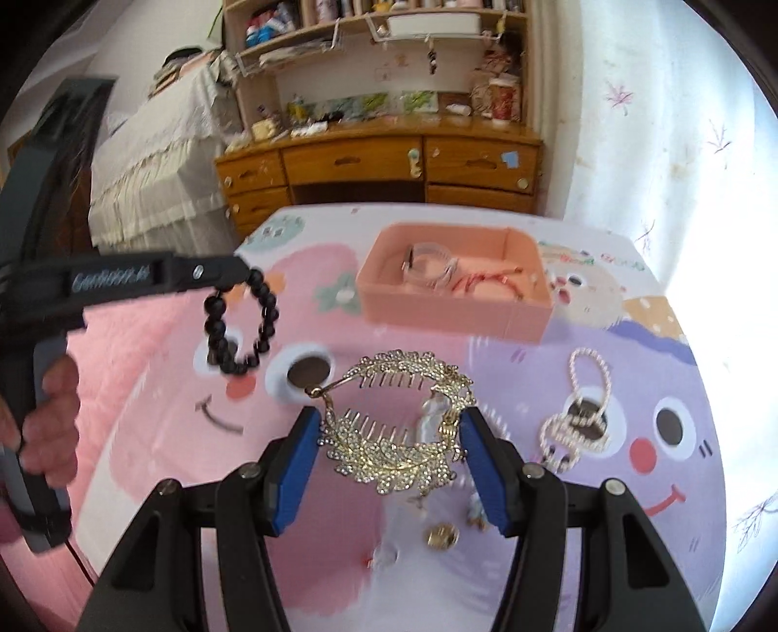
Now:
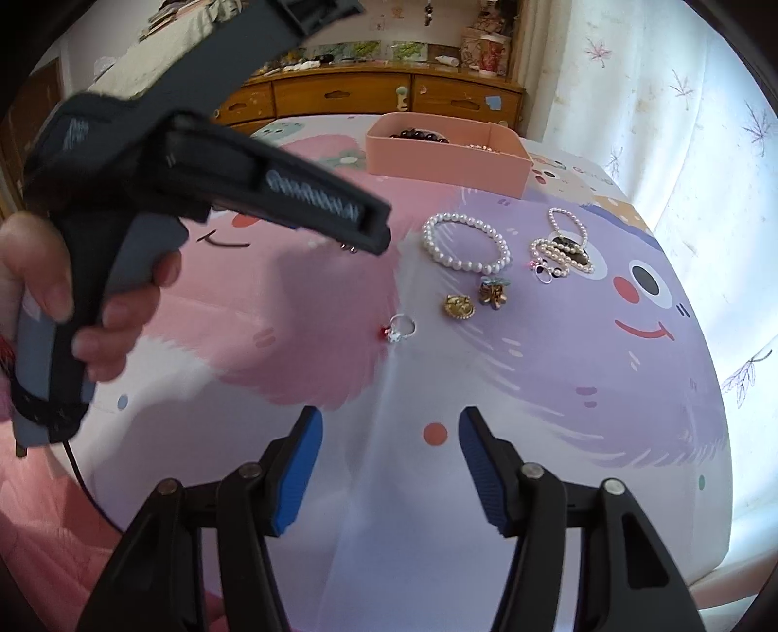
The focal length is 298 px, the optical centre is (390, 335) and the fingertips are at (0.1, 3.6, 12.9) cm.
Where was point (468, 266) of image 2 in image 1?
[461, 483]
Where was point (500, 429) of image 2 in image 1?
out of view
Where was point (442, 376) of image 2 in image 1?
[418, 600]
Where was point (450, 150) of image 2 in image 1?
[453, 302]
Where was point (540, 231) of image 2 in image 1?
[556, 399]
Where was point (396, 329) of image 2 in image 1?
[378, 559]
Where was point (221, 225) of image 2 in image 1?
[215, 390]
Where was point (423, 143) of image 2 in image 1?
[422, 296]
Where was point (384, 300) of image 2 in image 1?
[370, 522]
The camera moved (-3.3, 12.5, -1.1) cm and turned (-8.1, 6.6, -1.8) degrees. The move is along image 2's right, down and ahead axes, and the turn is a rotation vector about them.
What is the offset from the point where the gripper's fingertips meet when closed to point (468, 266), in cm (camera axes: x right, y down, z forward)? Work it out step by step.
In image 1: (461, 483)
Lens distortion: too large to triangulate
Depth ≈ 20.6 cm
Right of the camera ≈ 5.7 cm
Down from the camera ≈ -5.0 cm
From the fingertips = (right, down, depth) − fingertips = (5.7, -5.0, 20.6) − (0.1, 3.6, 12.9) = (5.6, -8.6, 7.7) cm
Between the fingers? no
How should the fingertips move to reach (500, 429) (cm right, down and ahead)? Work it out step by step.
In image 1: out of view, so can't triangulate
Depth ≈ 14.7 cm
Right of the camera ≈ 5.9 cm
Down from the camera ≈ 5.1 cm
From the fingertips = (right, down, depth) − fingertips = (5.9, 5.1, 14.7) − (0.1, 3.6, 12.9) = (5.8, 1.5, 1.8) cm
Between the fingers? no
